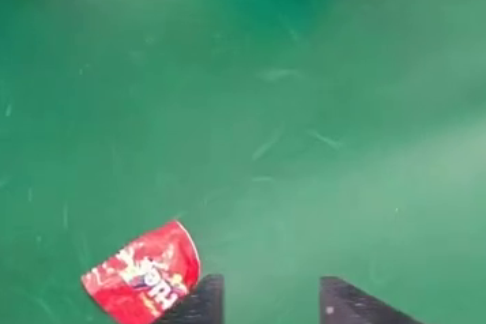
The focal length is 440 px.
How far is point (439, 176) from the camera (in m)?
0.40
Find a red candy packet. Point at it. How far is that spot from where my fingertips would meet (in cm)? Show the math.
Where the fingertips would meet: pixel (274, 295), depth ≈ 11.0 cm
Red candy packet: pixel (146, 277), depth ≈ 29.2 cm
Forward = object depth - fingertip depth = 29.2 - 11.0 = 18.2 cm
Right of the fingertips ≈ -6.8 cm
Down from the fingertips ≈ 2.0 cm
Distance = √(forward² + right² + down²) = √(18.2² + (-6.8)² + 2.0²) = 19.5 cm
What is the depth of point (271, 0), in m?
0.35
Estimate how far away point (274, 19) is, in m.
0.35
